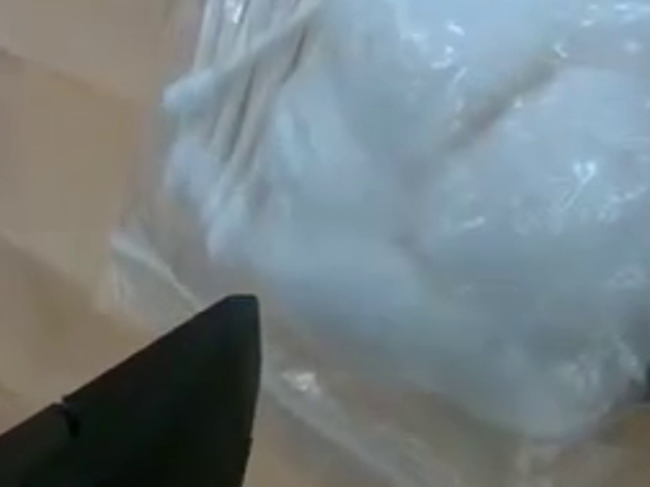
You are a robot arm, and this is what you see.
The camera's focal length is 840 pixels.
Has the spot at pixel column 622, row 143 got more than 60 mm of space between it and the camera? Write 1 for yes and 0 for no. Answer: 1
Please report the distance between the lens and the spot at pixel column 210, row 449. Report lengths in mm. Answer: ~87 mm.
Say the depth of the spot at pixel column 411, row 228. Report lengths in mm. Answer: ~101 mm.
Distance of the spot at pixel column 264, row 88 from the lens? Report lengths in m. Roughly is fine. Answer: ~0.12 m.
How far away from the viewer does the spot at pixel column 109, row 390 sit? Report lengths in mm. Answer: ~80 mm.
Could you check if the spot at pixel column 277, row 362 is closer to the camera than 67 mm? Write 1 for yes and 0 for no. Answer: 0
